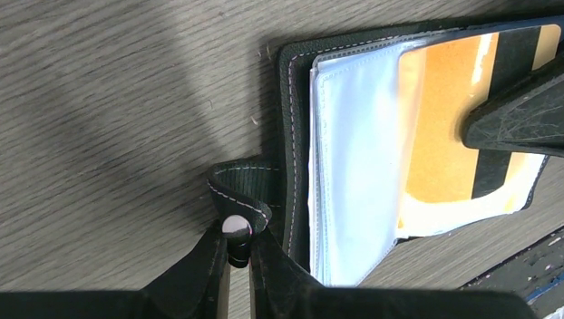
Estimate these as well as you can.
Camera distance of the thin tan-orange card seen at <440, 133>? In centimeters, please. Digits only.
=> 16.2
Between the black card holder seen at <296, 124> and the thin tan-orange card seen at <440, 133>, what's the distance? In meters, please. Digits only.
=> 0.066
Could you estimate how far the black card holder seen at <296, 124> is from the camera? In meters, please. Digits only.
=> 0.131
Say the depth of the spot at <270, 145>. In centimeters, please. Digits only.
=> 14.1
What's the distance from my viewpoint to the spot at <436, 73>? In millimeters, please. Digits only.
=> 149
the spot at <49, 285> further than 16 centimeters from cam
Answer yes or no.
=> No
